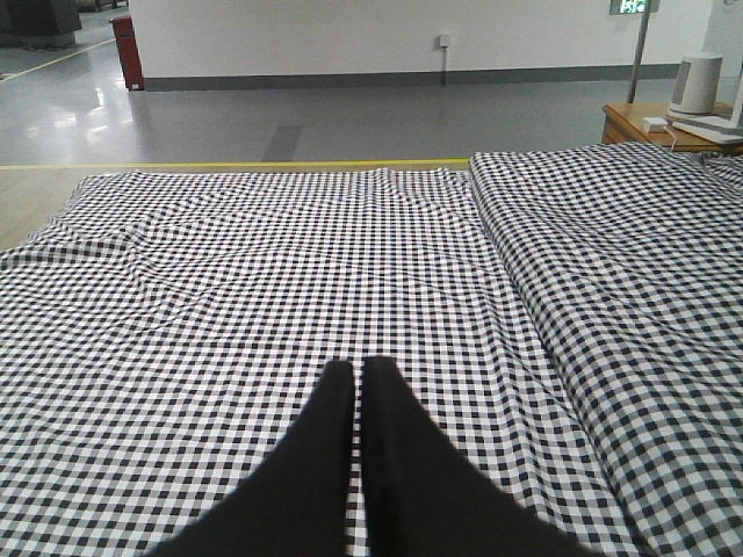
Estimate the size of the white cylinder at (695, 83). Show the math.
Actual span: about 17.3 cm
Opposite edges: (690, 113), (702, 53)
Span in pixels = sqrt((702 - 690)^2 + (113 - 53)^2) = 61 px
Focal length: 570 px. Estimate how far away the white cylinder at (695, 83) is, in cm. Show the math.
Distance = focal length * actual span / span in pixels = 570 * 17.3 / 61 = 161.7 cm
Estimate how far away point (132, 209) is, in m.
1.310
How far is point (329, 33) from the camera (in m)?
4.119
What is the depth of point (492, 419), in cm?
71.0
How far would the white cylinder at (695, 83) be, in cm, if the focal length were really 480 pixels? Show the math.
Distance = focal length * actual span / span in pixels = 480 * 17.3 / 61 = 136.1 cm
